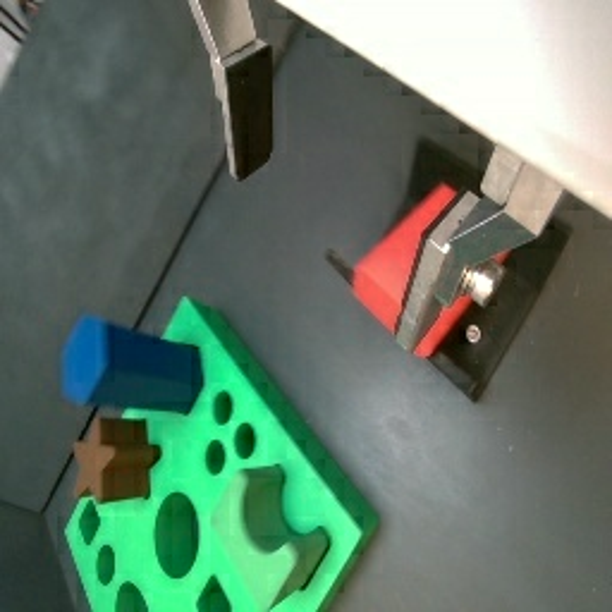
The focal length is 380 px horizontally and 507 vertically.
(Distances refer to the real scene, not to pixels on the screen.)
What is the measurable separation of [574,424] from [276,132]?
0.338m

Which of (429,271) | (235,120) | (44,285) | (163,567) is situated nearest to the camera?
(429,271)

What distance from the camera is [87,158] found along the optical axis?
15.94 inches

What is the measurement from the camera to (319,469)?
0.287 meters

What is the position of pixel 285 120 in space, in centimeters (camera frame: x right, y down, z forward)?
(-1.4, -15.5, 41.2)

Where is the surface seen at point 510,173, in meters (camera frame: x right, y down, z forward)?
(0.054, -0.026, 0.094)

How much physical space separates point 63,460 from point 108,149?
11.71 inches

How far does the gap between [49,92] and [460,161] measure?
40.3 cm

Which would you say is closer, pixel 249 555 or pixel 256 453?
pixel 249 555

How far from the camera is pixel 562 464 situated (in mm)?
252

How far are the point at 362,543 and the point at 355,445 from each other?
2.40 inches

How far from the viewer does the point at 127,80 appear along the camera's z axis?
39.7 cm

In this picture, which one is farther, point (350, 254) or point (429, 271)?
point (350, 254)

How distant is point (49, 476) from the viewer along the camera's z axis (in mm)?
472

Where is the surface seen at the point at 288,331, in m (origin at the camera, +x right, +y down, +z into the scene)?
(-0.010, 0.017, 0.366)

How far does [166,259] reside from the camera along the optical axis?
447 millimetres

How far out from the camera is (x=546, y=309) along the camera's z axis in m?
0.272

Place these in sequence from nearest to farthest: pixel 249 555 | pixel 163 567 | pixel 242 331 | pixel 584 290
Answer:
pixel 249 555 → pixel 584 290 → pixel 163 567 → pixel 242 331

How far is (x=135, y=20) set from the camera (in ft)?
1.266

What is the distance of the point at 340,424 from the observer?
1.073 ft

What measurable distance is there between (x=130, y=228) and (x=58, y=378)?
166 millimetres

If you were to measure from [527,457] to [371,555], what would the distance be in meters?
0.129

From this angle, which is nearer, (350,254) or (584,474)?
(584,474)
